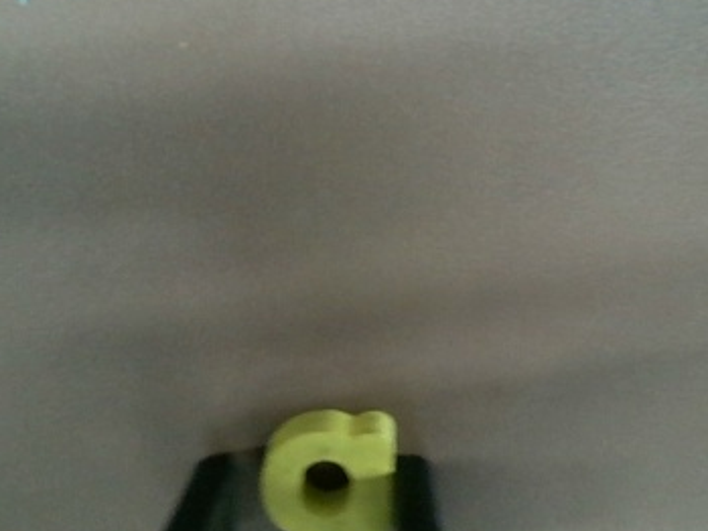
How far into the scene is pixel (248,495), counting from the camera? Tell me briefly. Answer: Close to 16.0 cm.
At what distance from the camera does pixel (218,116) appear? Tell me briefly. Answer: About 13.5 cm.
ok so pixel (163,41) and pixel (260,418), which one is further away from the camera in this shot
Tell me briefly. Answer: The more distant is pixel (260,418).
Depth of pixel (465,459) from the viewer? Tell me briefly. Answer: Depth: 15.7 cm.
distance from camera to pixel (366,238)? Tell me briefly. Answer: About 14.2 cm from the camera.
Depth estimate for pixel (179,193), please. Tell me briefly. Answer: Around 13.9 cm.
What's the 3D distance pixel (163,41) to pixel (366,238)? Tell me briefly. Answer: It's about 4.9 cm.
